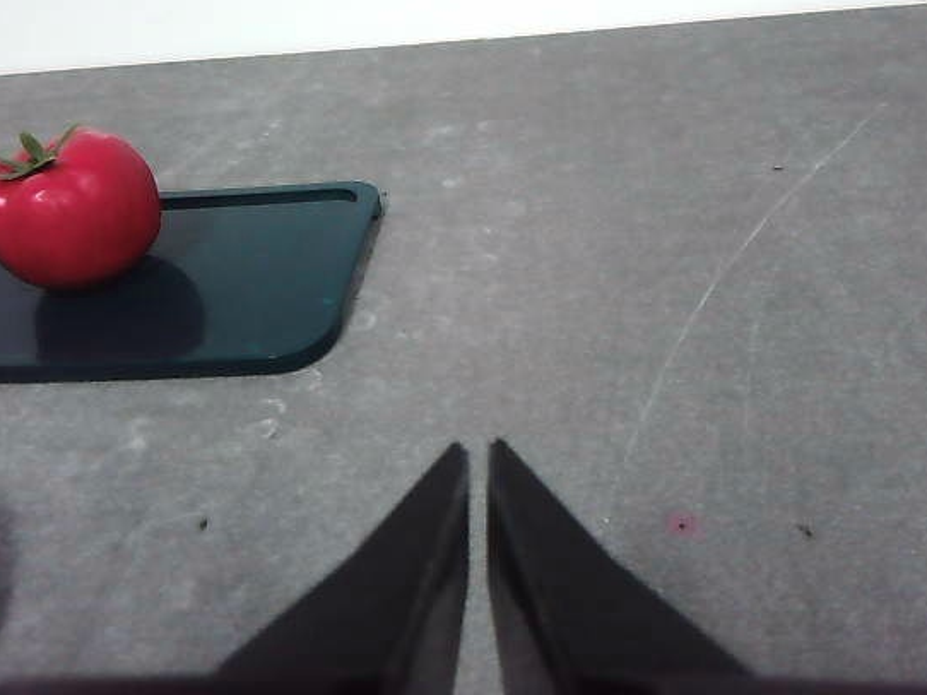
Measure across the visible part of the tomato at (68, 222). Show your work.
Physical size ≈ 7.1 cm
Opposite edges: (57, 139), (77, 287)
Size in pixels = √((77 − 57)² + (287 − 139)²) = 149 px
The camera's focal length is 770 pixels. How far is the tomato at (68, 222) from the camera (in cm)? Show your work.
Depth = focal length × physical size ÷ size in pixels = 770 × 7.1 ÷ 149 = 36.7 cm
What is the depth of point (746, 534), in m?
0.24
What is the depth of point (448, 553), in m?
0.10
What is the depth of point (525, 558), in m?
0.09
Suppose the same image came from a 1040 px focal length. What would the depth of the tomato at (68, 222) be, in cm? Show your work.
Depth = focal length × physical size ÷ size in pixels = 1040 × 7.1 ÷ 149 = 49.6 cm
